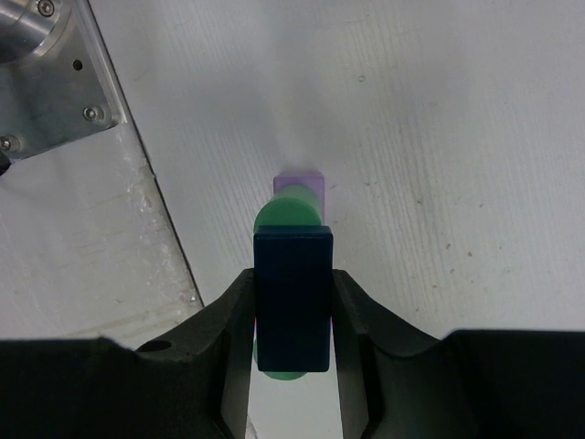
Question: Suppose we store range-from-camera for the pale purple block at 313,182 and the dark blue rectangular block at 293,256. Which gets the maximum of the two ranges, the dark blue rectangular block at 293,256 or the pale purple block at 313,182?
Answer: the pale purple block

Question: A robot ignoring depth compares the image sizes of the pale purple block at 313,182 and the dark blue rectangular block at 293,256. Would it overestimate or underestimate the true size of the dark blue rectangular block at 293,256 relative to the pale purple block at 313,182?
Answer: overestimate

